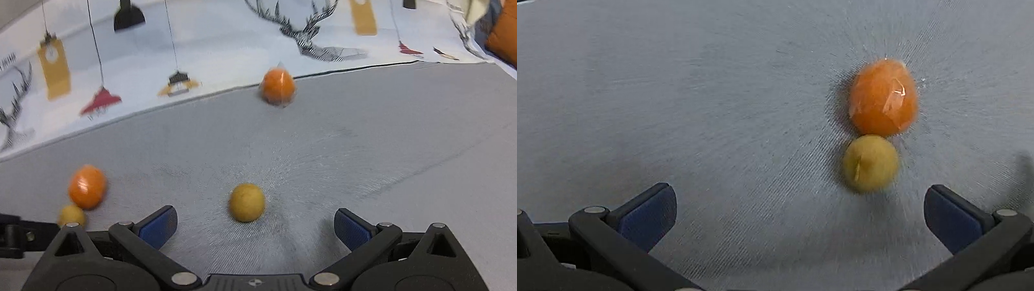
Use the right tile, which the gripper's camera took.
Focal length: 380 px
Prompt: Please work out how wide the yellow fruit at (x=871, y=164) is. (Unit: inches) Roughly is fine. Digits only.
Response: 1

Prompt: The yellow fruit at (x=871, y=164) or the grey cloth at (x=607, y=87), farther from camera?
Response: grey cloth

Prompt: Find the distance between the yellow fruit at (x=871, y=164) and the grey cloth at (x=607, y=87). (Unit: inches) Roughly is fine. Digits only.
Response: 6

